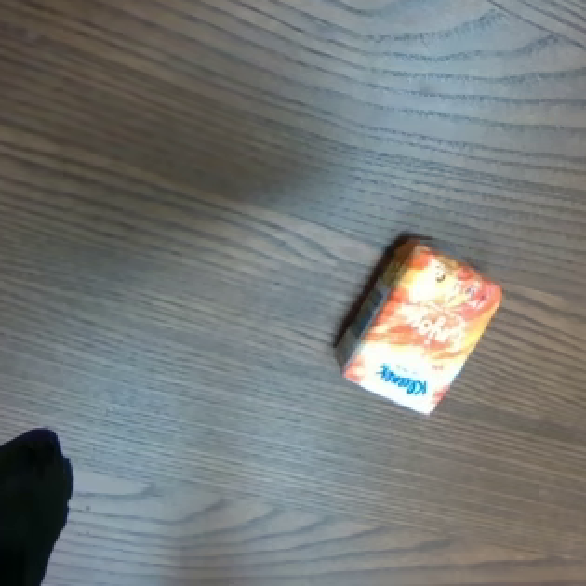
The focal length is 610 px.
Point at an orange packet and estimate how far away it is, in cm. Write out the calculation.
Location: (417, 328)
Endpoints: (376, 394), (457, 260)
Size in the image = sqrt((457 - 376)^2 + (394 - 260)^2) = 157 px
Physical size ≈ 7.6 cm
Depth = focal length * physical size / size in the image = 610 * 7.6 / 157 = 29.5 cm
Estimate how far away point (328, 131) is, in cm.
27.7
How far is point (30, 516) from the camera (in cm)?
8.4
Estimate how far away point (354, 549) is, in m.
0.36
